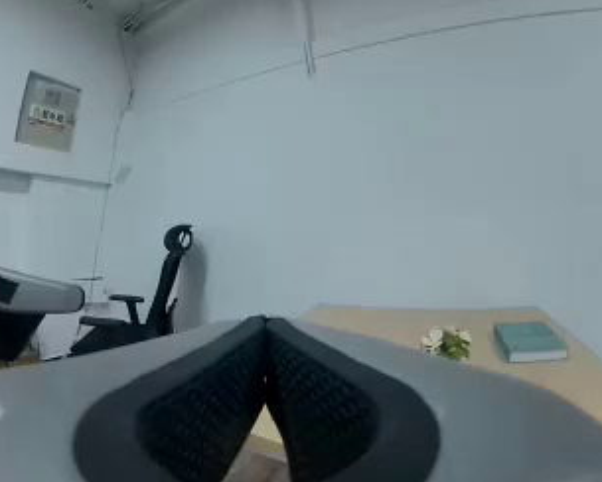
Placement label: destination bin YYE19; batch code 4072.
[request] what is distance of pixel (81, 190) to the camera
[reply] 1.89 m.
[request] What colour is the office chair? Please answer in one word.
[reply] Black
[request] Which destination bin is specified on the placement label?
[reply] The specified destination bin is YYE19.
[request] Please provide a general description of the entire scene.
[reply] The photo shows a room with plain pale walls, viewed from behind a pair of dark gripper fingers. A light wooden table holds a book and some pale flowers with green leaves, while an office chair stands near the wall on the left. A panel is set into the wall at the upper left.
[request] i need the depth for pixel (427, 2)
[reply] 1.22 m.
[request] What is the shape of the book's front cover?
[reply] Rectangular
